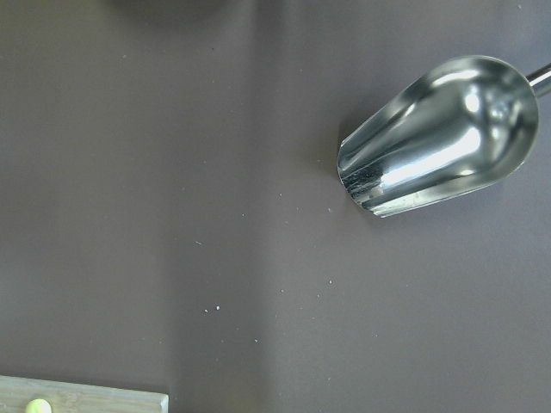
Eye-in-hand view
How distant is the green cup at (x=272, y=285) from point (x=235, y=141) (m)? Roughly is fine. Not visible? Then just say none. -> none
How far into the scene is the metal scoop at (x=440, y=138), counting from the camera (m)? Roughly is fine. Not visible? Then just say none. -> 0.30
